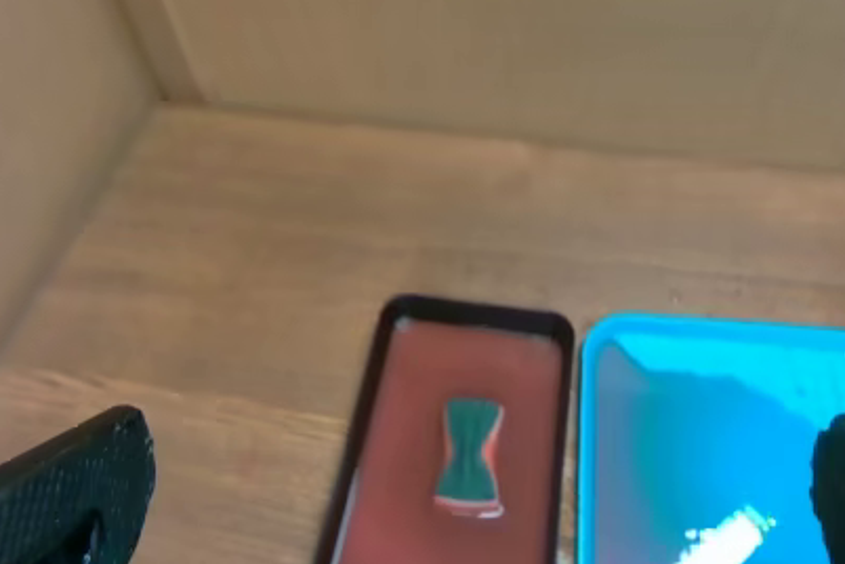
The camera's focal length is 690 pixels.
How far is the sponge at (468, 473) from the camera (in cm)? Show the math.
Physical span ≈ 9.6 cm
Edges: (468, 398), (468, 514)
Span in pixels = 514 − 398 = 116 px
Depth = focal length × physical span / span in pixels = 690 × 9.6 / 116 = 57.1 cm
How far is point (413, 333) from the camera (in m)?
0.69
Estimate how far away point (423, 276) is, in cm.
73.4
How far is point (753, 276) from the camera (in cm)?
73.1
